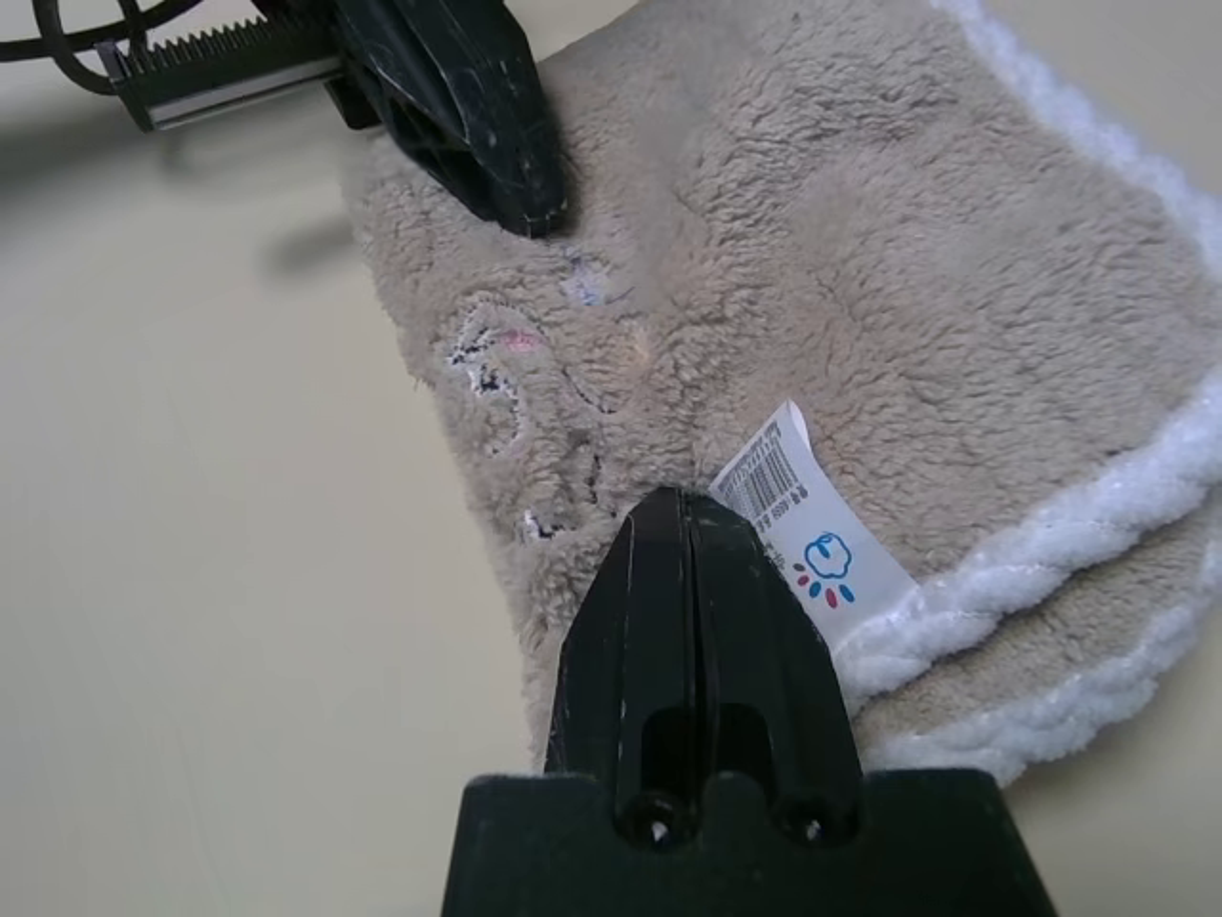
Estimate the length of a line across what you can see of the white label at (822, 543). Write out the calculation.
True size: about 3.2 cm
Edge pixels: (749, 443), (874, 614)
Size in the image = sqrt((874 - 749)^2 + (614 - 443)^2) = 212 px
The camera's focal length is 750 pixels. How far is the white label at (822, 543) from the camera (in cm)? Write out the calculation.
Distance from the camera = focal length * true size / size in the image = 750 * 3.2 / 212 = 11.3 cm
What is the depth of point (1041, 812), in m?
0.102
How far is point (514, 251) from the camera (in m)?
0.149
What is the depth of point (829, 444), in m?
0.113
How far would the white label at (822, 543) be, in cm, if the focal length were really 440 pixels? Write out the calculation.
Distance from the camera = focal length * true size / size in the image = 440 * 3.2 / 212 = 6.6 cm
